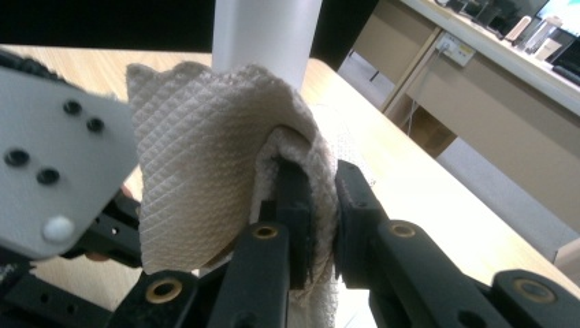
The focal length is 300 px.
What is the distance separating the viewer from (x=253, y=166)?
9.0cm

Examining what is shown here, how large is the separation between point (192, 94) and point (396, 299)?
0.068 metres

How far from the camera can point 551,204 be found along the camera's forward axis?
127.5cm

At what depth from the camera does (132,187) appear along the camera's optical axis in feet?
0.788

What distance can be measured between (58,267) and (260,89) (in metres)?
0.193

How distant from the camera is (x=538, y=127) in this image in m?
1.248

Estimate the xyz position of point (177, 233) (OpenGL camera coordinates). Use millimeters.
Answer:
(-33, -20, -87)

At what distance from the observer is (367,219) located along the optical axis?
0.237 feet

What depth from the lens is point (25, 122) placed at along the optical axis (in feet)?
0.244

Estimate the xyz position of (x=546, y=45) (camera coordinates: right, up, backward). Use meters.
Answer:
(1.266, 0.583, -1.456)

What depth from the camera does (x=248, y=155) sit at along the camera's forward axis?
0.287 ft

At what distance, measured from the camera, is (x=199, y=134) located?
3.08 inches

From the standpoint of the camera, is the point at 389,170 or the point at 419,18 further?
the point at 419,18

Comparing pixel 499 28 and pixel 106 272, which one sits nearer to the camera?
pixel 106 272

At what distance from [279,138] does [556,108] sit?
5.114 ft

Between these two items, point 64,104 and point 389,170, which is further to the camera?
point 389,170

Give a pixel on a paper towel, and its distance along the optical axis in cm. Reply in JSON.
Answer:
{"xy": [199, 179], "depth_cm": 8.3}

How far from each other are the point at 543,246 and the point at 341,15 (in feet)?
5.678
